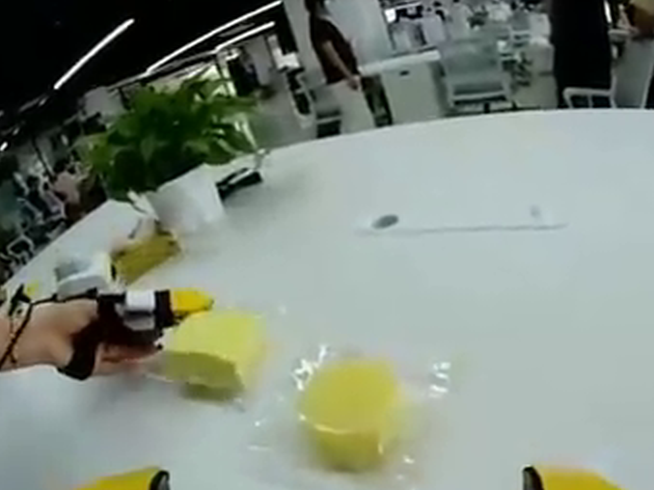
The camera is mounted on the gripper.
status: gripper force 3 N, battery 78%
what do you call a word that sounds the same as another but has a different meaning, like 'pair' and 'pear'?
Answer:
it's called a homophone.
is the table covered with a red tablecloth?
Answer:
no, the table is bare and white.
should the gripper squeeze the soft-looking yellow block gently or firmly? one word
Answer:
gently
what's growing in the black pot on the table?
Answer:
the pot is actually white, and it has a leafy green plant in it.
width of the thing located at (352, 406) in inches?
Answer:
3.1 inches
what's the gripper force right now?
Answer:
the gripper force is 3 N.
